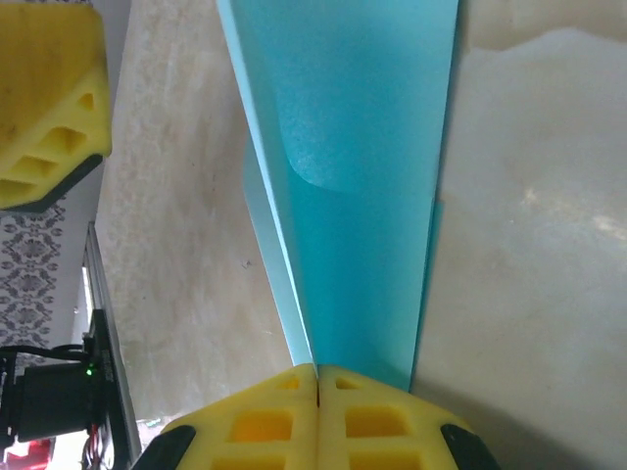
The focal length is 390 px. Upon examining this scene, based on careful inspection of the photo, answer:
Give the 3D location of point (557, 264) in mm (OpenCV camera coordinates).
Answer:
(42, 4, 65)

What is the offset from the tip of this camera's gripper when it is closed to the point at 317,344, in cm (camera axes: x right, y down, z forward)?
(0.1, -0.7, 1.2)

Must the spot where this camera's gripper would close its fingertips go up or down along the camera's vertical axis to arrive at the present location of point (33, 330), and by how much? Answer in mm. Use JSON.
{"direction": "down", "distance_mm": 112}

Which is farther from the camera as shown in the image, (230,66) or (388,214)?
(230,66)

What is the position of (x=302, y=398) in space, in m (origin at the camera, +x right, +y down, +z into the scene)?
(-0.002, 0.030, 0.073)

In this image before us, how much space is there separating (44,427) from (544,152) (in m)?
0.41

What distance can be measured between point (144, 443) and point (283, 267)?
204mm

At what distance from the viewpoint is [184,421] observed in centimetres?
6.6

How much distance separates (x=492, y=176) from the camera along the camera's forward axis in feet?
0.25

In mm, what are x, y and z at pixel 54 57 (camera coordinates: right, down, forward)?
(-61, -43, 89)

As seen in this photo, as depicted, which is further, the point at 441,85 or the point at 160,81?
the point at 160,81

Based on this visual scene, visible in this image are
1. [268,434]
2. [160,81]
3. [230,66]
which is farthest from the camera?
[160,81]

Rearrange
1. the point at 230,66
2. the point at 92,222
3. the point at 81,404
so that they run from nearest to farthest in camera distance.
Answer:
the point at 230,66
the point at 81,404
the point at 92,222

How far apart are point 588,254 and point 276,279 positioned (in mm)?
96

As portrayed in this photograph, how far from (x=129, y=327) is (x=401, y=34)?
30.8cm

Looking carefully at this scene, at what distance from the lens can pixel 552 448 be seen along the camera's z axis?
6.3 centimetres

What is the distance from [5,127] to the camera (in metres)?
0.09

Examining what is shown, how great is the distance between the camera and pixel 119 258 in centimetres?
37.8

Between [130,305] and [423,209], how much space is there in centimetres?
29.9

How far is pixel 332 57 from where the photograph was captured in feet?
0.35

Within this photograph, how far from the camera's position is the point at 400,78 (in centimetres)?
9.2

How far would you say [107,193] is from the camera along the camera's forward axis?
1.541ft

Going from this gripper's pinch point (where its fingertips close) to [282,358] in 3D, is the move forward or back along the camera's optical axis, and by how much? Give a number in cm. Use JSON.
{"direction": "forward", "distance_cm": 3.7}

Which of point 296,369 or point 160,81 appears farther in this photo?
point 160,81

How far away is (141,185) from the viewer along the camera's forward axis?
0.32 m

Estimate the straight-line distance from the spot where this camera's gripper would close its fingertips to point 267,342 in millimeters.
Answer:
49

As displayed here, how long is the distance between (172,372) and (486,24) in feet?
0.72
